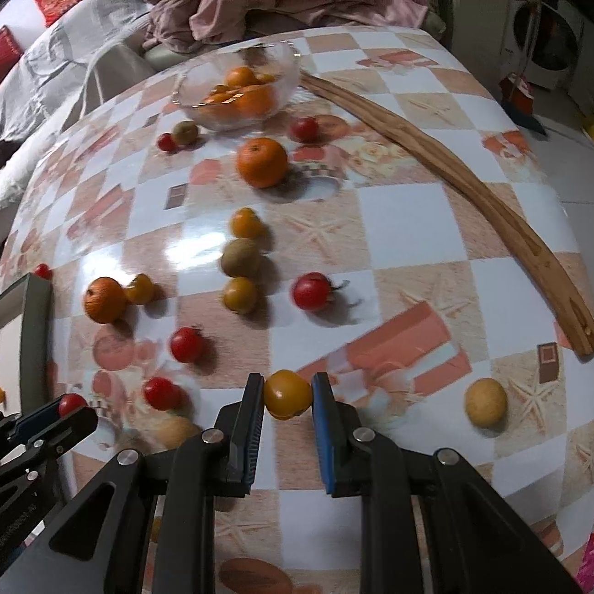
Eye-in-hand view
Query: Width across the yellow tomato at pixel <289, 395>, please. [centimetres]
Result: 2.1 cm
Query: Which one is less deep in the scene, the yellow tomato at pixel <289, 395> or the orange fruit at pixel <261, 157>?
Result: the yellow tomato
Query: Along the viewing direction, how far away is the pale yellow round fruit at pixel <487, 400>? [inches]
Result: 4.3 in
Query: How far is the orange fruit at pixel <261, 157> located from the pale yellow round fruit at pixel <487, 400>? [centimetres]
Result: 19.8 cm
